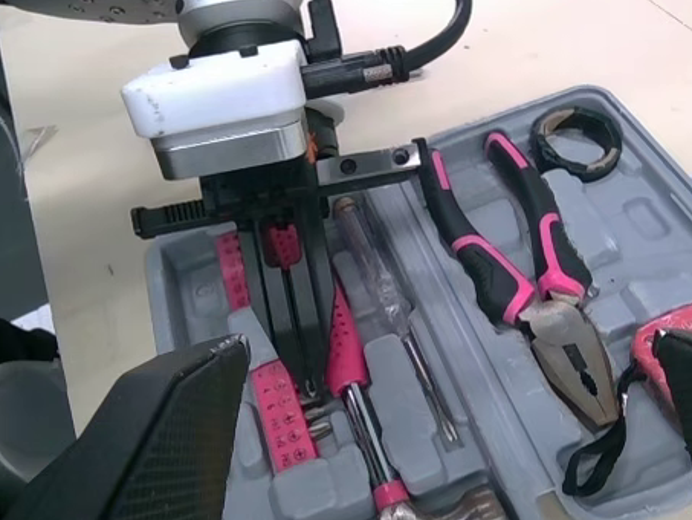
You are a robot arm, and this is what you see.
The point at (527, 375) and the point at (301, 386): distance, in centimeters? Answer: Around 9.0cm, point to point.
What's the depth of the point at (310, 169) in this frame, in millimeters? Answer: The point at (310, 169) sits about 223mm away.
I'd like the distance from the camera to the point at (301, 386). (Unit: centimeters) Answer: It's 24.4cm away.
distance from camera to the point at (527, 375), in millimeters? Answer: Looks like 228mm.
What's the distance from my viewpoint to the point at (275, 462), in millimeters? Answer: The point at (275, 462) sits about 230mm away.
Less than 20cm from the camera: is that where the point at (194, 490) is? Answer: yes
